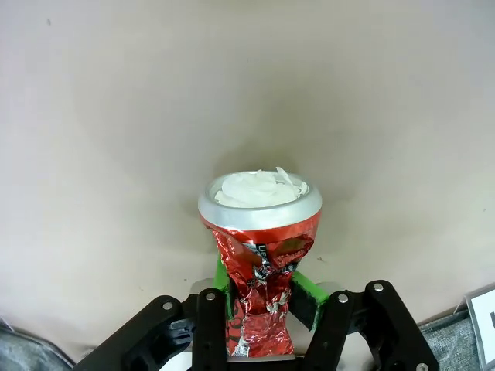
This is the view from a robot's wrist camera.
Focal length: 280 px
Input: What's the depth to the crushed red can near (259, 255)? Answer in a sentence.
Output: The crushed red can near (259, 255) lies at roughly 4.3 inches from the camera.
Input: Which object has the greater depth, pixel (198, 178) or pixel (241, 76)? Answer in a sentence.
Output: Measured from the camera, the farther of pixel (198, 178) and pixel (241, 76) is pixel (198, 178).
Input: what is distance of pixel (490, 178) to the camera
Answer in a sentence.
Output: Pixel (490, 178) appears at a camera distance of 5.5 inches.
